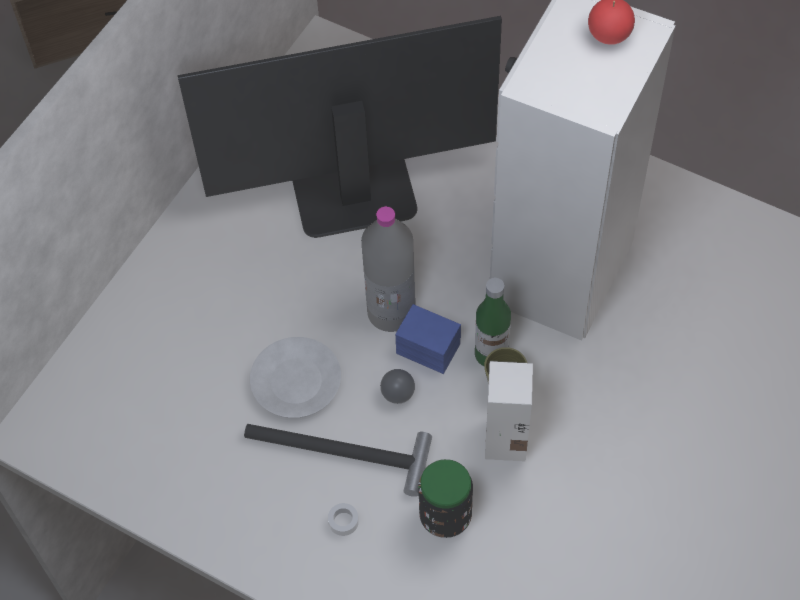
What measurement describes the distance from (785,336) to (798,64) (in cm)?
165.1

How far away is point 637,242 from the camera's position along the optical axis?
9.137 ft

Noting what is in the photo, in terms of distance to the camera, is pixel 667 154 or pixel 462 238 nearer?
pixel 462 238

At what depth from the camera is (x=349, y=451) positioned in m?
2.552

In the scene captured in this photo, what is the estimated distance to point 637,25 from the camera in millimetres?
2276

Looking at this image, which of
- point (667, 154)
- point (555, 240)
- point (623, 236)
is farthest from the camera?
point (667, 154)

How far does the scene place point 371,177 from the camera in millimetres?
2865

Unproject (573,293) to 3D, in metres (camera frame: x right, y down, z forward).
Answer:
(0.297, -0.011, 2.565)

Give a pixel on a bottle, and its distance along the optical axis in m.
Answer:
(492,321), 2.527 m

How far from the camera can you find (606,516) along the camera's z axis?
2.505 metres

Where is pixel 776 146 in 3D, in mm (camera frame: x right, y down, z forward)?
(997, -407, 3966)

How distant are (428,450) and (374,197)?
0.542 metres

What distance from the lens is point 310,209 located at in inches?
111.40

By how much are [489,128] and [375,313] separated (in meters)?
0.415

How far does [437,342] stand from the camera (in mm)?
2603

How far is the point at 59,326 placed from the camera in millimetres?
2667

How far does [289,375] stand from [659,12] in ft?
6.718

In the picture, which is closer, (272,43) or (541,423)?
(541,423)
